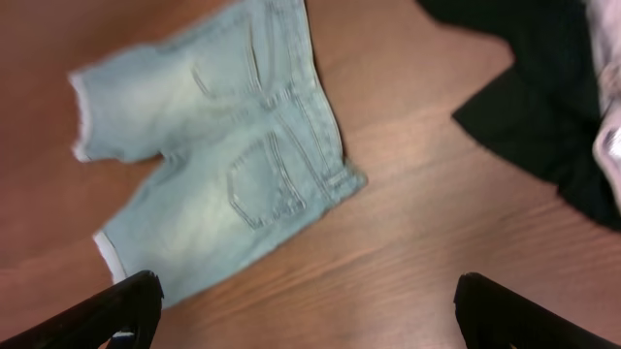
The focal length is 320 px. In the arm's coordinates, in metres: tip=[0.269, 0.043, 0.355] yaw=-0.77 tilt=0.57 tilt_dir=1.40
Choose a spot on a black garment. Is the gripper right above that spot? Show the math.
Black garment: at (531, 116)
Where the gripper would land: (397, 207)
Error right in the picture ≈ 0.157 m
Error up in the picture ≈ 0.115 m
Picture right, in the arm's axes = (cos(yaw), sin(yaw)) = (cos(-0.77), sin(-0.77)) = (0.718, -0.696)
Picture up, in the arm's axes = (-sin(yaw), cos(yaw)) = (0.696, 0.718)
Move = error right · picture right + error up · picture up = 0.157 · (0.718, -0.696) + 0.115 · (0.696, 0.718) = (0.193, -0.027) m
Target = tip + move = (0.269, 0.043) + (0.193, -0.027) = (0.462, 0.016) m
Length of the move = √(0.193² + (-0.027)²) = 0.195 m
Lined up (within 0.02 m)? 0.195 ≥ 0.02, so no
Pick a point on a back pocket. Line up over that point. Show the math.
Back pocket: at (266, 202)
Where the gripper would land: (397, 207)
Error right in the picture ≈ -0.206 m
Error up in the picture ≈ 0.002 m
Picture right, in the arm's axes = (cos(yaw), sin(yaw)) = (cos(-0.77), sin(-0.77)) = (0.718, -0.696)
Picture up, in the arm's axes = (-sin(yaw), cos(yaw)) = (0.696, 0.718)
Move = error right · picture right + error up · picture up = -0.206 · (0.718, -0.696) + 0.002 · (0.696, 0.718) = (-0.147, 0.145) m
Target = tip + move = (0.269, 0.043) + (-0.147, 0.145) = (0.122, 0.188) m
Length of the move = √((-0.147)² + 0.145²) = 0.206 m
Lined up before moving (within 0.02 m)? 0.206 ≥ 0.02, so no
